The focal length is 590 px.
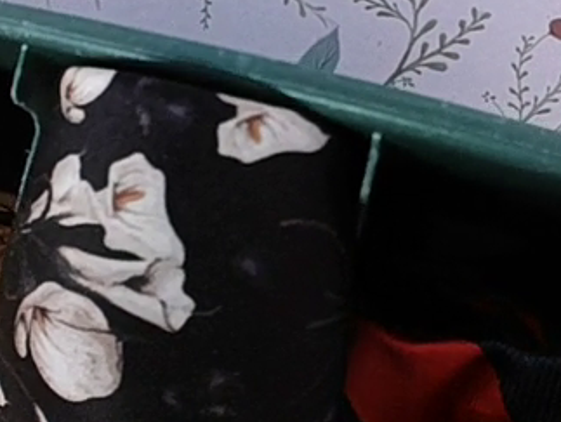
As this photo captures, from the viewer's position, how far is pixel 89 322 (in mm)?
72

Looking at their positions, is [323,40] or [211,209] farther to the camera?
[323,40]

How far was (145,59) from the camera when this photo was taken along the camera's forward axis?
0.079 metres

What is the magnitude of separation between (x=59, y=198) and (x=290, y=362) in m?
0.037

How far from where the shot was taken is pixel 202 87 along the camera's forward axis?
0.080m

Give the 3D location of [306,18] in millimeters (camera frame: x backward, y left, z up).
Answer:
(-159, -7, 54)

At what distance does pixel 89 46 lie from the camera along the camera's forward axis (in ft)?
0.265

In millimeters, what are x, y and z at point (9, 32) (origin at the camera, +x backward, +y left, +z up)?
(-83, 43, 27)

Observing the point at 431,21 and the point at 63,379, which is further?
the point at 431,21

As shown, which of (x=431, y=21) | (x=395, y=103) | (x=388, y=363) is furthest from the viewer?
(x=431, y=21)

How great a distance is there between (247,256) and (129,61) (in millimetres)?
32

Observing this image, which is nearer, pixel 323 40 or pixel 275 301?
pixel 275 301

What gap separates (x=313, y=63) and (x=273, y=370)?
0.342 ft

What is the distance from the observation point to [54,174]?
2.99 inches

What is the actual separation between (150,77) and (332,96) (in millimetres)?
24

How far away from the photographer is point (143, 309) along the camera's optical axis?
0.072 m

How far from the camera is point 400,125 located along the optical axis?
72 millimetres

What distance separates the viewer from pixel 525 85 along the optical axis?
0.483 ft

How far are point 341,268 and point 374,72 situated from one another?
90mm

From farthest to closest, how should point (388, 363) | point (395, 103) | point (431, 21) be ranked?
point (431, 21) → point (388, 363) → point (395, 103)

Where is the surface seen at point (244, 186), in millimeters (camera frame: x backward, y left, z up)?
(-74, 5, 3)

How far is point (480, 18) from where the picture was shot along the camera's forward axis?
0.149 metres

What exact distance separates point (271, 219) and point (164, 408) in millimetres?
28
